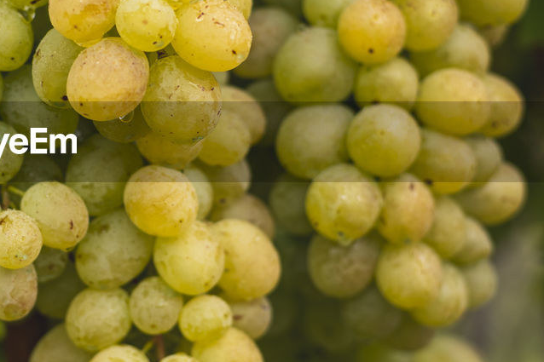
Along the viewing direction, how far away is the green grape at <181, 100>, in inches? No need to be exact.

about 10 inches

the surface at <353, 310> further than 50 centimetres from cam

no

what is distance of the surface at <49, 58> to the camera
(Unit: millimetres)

about 254 millimetres

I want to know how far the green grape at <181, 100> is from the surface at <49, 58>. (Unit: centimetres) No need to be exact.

about 3 centimetres

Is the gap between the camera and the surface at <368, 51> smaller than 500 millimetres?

yes

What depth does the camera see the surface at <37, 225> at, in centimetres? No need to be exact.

about 26 centimetres

